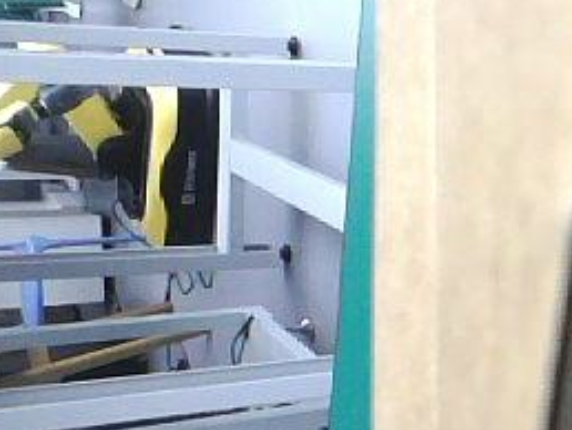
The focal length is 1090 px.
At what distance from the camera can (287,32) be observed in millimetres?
2871

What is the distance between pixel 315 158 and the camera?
272.3 centimetres

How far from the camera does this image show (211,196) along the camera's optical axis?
10.610ft

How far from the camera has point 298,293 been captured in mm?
2918

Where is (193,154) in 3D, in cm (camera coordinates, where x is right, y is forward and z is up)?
(-26.3, 327.1, 17.7)

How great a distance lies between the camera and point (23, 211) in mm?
3659

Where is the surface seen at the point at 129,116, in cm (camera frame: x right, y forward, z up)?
(-46.0, 340.3, 29.5)

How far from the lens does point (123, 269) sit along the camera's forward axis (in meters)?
2.94

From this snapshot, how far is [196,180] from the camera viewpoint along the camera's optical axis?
10.740 feet

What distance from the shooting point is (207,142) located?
3.24 m

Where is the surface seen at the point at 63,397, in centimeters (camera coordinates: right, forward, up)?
(-36.8, 190.4, -30.8)

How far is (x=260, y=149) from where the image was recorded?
2.90 m
